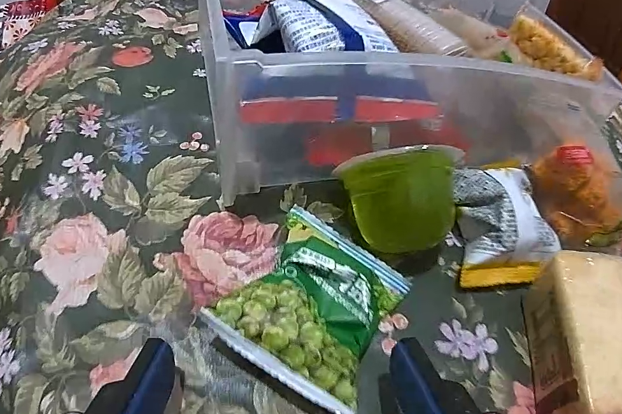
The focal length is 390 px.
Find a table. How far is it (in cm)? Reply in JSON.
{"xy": [79, 227], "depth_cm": 16.3}
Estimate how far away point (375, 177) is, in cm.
14.9
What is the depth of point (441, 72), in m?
0.13
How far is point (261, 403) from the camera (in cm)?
12.8
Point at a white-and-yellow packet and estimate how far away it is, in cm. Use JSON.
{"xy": [505, 227], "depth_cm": 14.9}
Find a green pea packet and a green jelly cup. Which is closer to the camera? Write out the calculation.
Green pea packet: pixel (309, 319), depth ≈ 12.5 cm
Green jelly cup: pixel (395, 201), depth ≈ 14.8 cm
Comparison: 12.5 < 14.8
Closer to the camera: green pea packet
